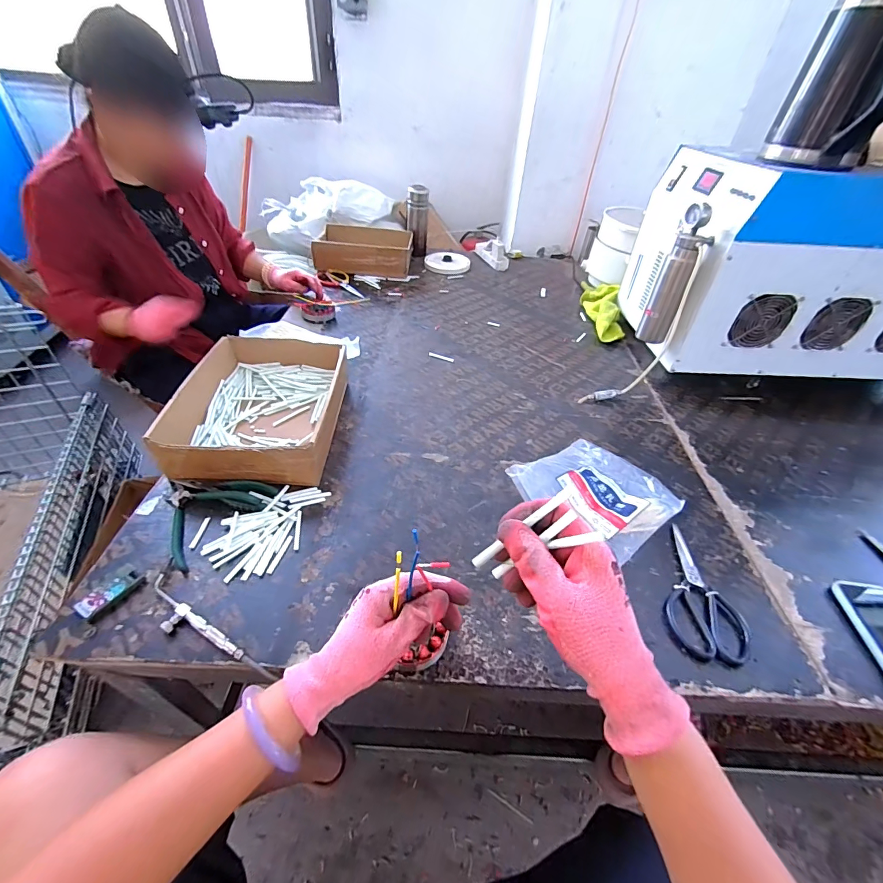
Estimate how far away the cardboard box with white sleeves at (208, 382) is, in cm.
73.2
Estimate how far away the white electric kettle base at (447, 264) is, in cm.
144.1
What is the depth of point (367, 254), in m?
1.30
